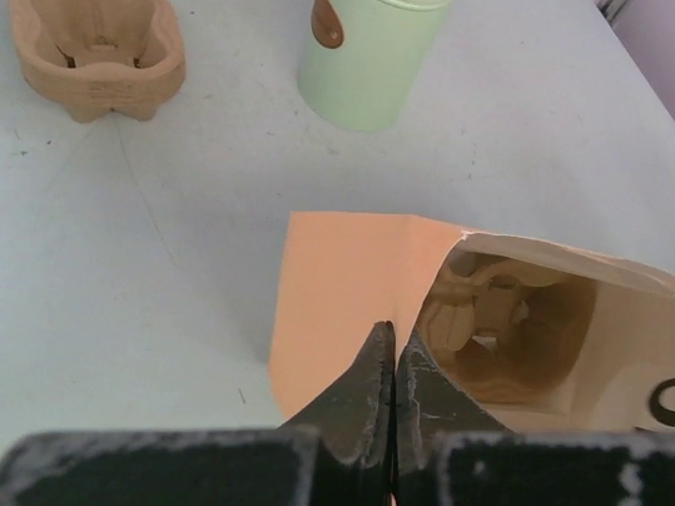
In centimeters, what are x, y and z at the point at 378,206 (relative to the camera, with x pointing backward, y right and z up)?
(-47.7, 3.8, 4.1)

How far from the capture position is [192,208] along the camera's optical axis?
16.92 inches

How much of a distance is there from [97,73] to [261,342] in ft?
0.695

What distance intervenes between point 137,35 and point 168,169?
0.108m

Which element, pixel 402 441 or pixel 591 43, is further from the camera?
pixel 591 43

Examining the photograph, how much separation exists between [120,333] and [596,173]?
503 millimetres

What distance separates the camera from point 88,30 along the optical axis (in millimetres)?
437

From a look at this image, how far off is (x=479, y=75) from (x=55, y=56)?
41.8 centimetres

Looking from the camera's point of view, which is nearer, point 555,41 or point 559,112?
point 559,112

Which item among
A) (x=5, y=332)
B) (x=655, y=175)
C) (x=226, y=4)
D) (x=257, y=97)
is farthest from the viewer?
(x=655, y=175)

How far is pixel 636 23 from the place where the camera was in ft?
2.548

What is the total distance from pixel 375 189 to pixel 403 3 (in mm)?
154

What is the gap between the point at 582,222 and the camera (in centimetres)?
53.6

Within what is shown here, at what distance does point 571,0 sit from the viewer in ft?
2.492

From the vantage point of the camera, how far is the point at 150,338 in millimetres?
371

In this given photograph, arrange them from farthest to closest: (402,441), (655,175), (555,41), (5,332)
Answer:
(555,41), (655,175), (5,332), (402,441)

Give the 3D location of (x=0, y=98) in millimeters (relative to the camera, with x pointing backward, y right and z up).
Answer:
(-437, -250, 115)

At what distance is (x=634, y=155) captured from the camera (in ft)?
2.026

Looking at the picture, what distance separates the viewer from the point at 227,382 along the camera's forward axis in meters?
0.368

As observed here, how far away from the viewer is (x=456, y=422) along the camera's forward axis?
0.079m

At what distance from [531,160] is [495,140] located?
0.045m

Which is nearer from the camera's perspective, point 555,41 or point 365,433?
point 365,433

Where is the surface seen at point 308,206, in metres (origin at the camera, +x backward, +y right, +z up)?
(-0.458, -0.022, 0.039)
